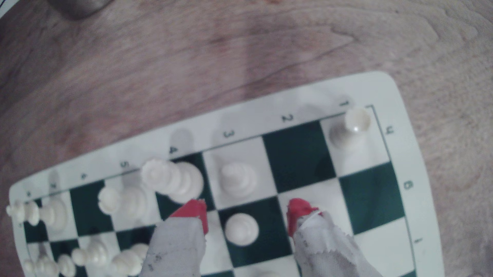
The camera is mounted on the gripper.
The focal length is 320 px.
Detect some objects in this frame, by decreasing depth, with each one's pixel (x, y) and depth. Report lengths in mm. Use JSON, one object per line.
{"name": "green white chessboard", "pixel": [378, 193], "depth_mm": 183}
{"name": "white chess piece", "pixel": [238, 180], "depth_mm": 181}
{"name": "white chess piece", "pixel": [53, 214], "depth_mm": 180}
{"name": "white chess piece", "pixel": [131, 201], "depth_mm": 177}
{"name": "white chess piece", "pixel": [96, 253], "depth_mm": 176}
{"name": "white chess piece", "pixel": [241, 229], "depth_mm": 175}
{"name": "white chess piece", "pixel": [347, 134], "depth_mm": 174}
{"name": "white chess piece", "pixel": [182, 182], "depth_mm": 173}

